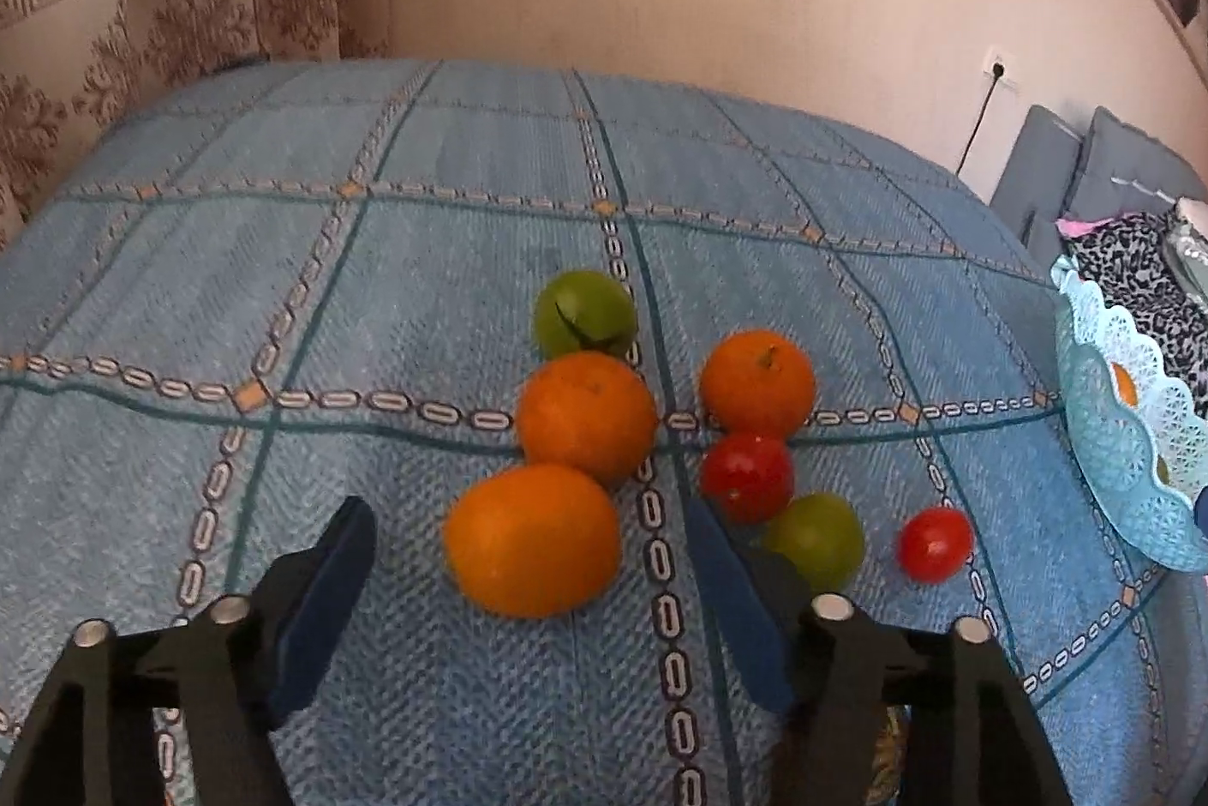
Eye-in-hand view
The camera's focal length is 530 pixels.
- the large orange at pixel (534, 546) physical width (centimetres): 4
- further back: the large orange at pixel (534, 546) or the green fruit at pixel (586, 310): green fruit
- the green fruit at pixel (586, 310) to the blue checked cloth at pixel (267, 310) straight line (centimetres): 12
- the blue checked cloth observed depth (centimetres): 18
